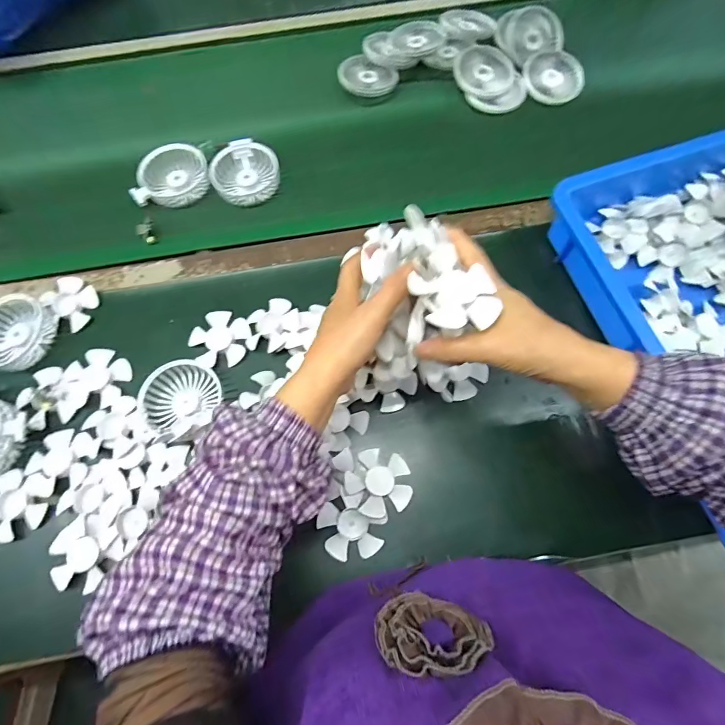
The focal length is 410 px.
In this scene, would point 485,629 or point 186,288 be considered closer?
point 485,629

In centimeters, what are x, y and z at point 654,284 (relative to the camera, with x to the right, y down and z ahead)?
(35.5, -9.5, 50.3)

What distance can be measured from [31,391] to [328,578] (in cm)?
40.4

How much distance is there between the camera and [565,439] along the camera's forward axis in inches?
18.79

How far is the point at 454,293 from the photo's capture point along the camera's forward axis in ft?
1.024

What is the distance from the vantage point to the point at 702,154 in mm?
569

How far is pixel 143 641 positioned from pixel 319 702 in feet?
0.363

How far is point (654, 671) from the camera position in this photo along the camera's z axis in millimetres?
228

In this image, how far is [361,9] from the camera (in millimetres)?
726

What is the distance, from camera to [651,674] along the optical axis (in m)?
0.227

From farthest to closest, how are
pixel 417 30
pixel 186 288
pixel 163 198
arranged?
pixel 417 30 > pixel 163 198 > pixel 186 288

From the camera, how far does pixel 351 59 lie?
648 millimetres

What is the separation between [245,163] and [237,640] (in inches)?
22.89

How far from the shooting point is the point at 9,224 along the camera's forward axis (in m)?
0.603

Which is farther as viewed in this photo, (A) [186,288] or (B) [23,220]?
(B) [23,220]

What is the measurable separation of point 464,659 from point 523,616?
0.261 ft

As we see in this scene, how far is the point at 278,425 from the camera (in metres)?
0.304

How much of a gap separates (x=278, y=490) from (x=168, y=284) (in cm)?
37.0

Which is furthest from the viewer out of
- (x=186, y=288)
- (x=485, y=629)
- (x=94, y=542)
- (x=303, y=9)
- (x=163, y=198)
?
(x=303, y=9)

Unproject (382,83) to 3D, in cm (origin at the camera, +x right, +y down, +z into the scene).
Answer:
(3.2, -44.1, 65.4)

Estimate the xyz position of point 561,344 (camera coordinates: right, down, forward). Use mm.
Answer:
(146, -13, 302)

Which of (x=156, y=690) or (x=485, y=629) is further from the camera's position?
(x=485, y=629)

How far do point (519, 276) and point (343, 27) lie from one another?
0.530 metres
